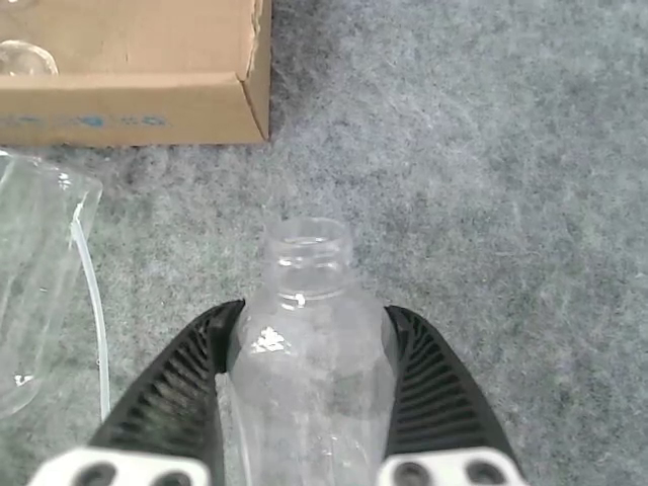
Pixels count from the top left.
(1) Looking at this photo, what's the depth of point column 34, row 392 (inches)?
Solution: Somewhere near 7.4 in.
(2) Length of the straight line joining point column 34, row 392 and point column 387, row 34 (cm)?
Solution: 20.9 cm
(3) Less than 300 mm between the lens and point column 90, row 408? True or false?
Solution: true
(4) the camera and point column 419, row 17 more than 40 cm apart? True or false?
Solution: false
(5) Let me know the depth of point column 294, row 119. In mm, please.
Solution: About 194 mm from the camera.
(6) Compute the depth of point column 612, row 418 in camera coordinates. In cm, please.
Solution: The camera is 17.1 cm from point column 612, row 418.
